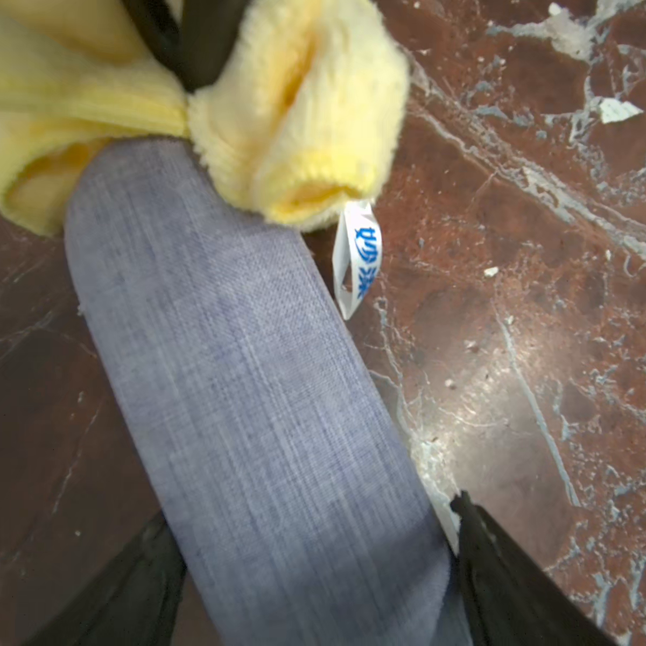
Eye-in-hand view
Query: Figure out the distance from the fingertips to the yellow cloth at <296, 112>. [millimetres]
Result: The fingertips are 91mm from the yellow cloth at <296, 112>.
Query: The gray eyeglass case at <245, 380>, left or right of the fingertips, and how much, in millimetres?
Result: Probably 16mm left.
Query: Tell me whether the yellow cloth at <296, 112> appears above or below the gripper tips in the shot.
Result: The yellow cloth at <296, 112> appears above the gripper tips in the shot.
